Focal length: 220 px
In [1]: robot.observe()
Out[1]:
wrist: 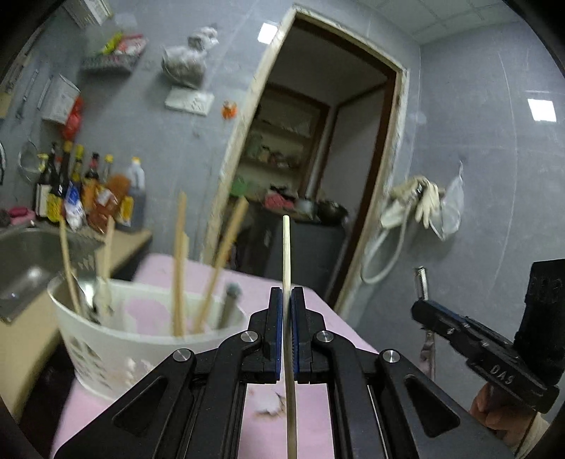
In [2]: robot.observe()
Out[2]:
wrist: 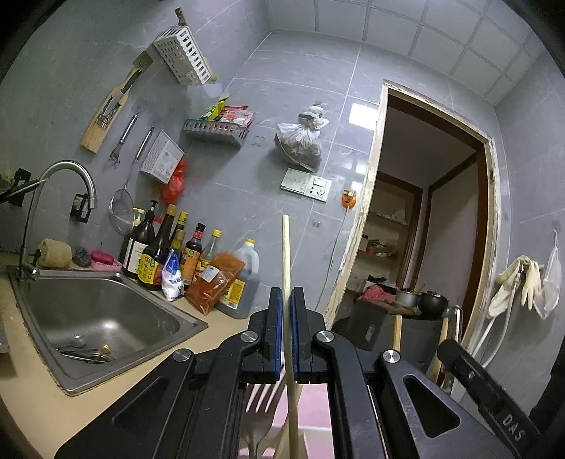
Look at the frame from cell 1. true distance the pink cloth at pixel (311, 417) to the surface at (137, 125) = 94.4 cm
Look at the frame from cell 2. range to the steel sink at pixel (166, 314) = 47.3 cm
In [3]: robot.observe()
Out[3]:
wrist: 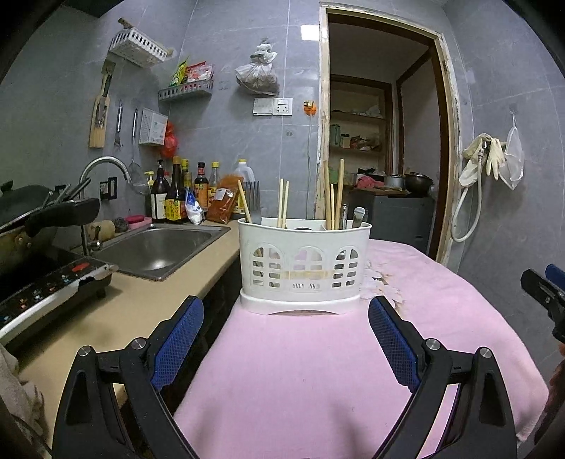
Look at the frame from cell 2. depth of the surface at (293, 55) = 88.2 cm
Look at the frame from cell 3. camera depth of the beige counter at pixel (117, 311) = 24.2 cm
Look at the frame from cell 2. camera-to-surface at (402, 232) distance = 198.5 cm
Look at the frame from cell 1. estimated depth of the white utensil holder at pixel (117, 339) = 10.8 cm
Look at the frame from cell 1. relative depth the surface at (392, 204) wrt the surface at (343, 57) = -25.3 cm
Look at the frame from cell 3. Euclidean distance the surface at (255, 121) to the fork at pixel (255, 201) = 36.5 cm
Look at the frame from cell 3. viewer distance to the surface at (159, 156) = 85.1 cm
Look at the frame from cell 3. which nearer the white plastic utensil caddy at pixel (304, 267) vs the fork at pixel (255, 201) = the white plastic utensil caddy
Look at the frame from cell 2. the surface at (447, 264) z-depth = 122.7 cm
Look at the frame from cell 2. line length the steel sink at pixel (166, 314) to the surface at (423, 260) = 194.3 cm
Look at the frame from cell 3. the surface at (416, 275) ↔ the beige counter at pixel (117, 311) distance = 58.1 cm
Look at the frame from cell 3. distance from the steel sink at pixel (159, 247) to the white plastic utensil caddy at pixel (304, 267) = 66.2 cm
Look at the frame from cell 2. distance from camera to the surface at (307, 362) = 7.0 cm
